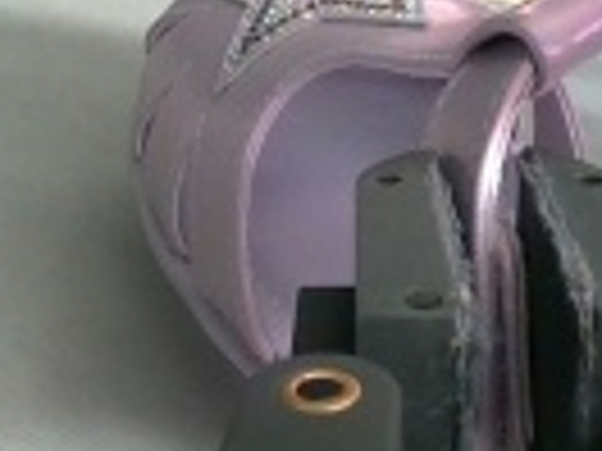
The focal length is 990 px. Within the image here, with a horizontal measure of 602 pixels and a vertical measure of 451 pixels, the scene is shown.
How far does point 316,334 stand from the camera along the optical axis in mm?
89

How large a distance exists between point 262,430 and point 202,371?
0.116 meters

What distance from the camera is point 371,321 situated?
81 mm

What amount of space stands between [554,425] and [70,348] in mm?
110

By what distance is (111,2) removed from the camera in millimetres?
276

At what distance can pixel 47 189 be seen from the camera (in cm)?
20.5

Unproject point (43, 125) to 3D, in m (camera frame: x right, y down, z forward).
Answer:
(-0.055, -0.022, 0.220)

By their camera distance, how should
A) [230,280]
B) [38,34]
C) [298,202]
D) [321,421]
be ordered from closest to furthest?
1. [321,421]
2. [230,280]
3. [298,202]
4. [38,34]

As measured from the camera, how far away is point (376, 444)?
0.217 feet

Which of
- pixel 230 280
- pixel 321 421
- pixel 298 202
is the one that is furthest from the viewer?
pixel 298 202

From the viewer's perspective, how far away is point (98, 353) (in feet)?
0.581

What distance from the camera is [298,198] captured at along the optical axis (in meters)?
0.176

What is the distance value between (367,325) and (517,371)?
1.8 centimetres

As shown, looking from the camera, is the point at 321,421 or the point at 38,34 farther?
the point at 38,34

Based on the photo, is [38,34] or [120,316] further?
[38,34]

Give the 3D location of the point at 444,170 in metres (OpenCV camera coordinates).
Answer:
(0.017, -0.006, 0.113)

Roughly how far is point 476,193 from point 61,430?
0.088 metres

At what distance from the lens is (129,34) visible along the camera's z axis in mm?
267

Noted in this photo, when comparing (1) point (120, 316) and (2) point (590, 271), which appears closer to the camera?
(2) point (590, 271)

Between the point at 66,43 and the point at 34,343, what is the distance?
4.00 inches

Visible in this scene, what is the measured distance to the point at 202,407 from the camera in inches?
6.95

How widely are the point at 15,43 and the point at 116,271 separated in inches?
3.04

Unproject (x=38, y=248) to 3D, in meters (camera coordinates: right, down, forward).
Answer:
(-0.048, 0.004, 0.191)
